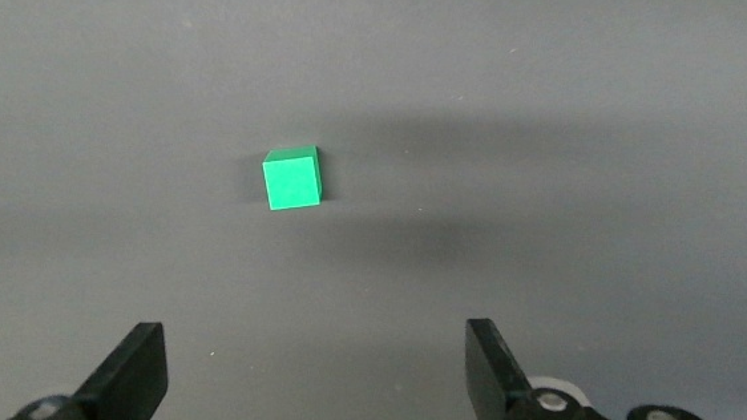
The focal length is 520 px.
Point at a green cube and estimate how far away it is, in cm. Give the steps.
Location: (290, 170)
Edges: (265, 181), (319, 174)
Size in pixels = √((319 - 265)² + (181 - 174)²) = 54 px
Physical size ≈ 3.7 cm
Distance from the camera = focal length × physical size / size in pixels = 520 × 3.7 / 54 = 35.6 cm
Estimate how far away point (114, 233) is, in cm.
39.5
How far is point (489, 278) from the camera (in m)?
0.41
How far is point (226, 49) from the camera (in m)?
0.36
